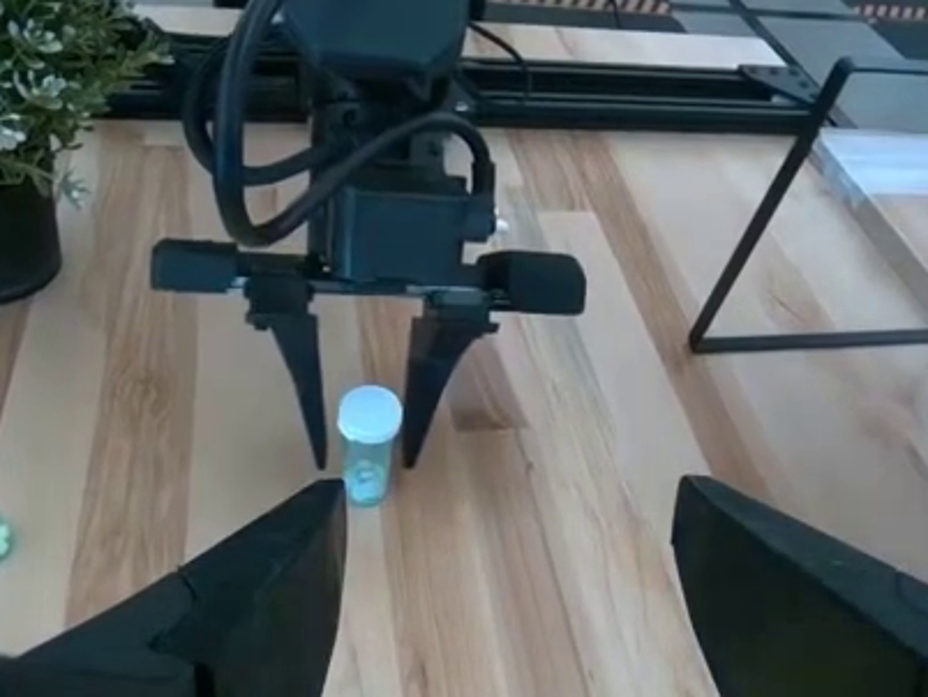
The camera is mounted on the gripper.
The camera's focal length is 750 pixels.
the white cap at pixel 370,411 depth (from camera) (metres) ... 0.312
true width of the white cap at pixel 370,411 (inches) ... 1.0
